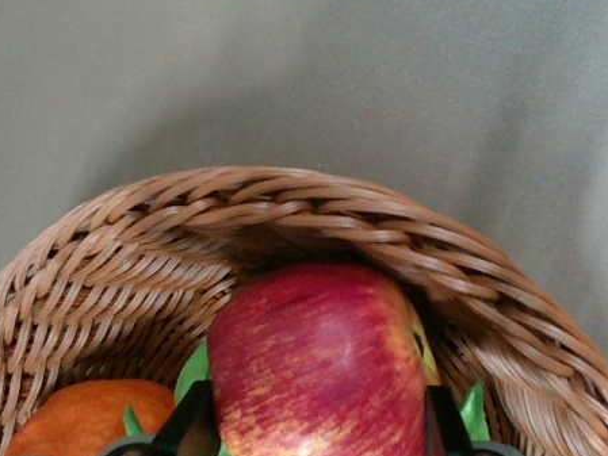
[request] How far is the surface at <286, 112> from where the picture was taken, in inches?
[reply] 8.2 inches
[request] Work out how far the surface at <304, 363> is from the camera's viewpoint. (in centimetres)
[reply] 13.3 centimetres
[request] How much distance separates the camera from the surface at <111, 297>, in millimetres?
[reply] 196 millimetres
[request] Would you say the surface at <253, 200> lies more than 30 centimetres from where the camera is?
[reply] No
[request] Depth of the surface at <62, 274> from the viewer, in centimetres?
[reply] 17.5 centimetres
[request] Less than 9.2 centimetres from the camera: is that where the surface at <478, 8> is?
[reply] No
